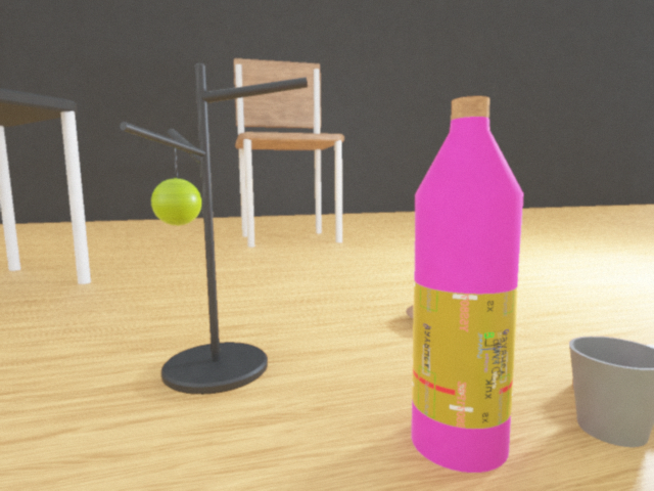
Camera-to-cup seen at (613, 389) range in cm? Answer: about 36.7 centimeters
Of the ball seen at (176, 202) and the bottle seen at (465, 298), which sits deeper in the scene? Answer: the ball
Depth reading at the spot at (447, 358) in cm? Answer: about 33.9 centimeters
Which one's further back, the spot at (434, 254) or the spot at (403, 256)? Answer: the spot at (403, 256)
So how far is the cup seen at (613, 389) from the spot at (207, 380) in cm? Answer: about 41.9 centimeters
Depth estimate for the spot at (647, 399), please. Answer in cm. Answer: about 36.1 centimeters
